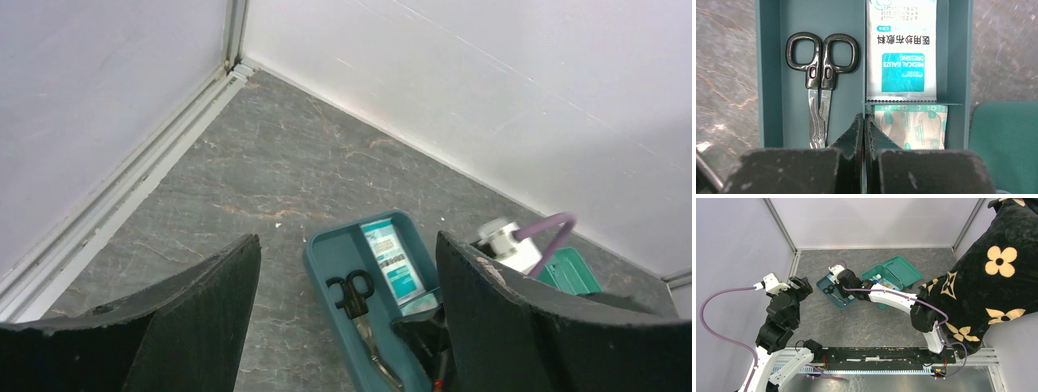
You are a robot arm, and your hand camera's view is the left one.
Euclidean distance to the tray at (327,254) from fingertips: 25.2 centimeters
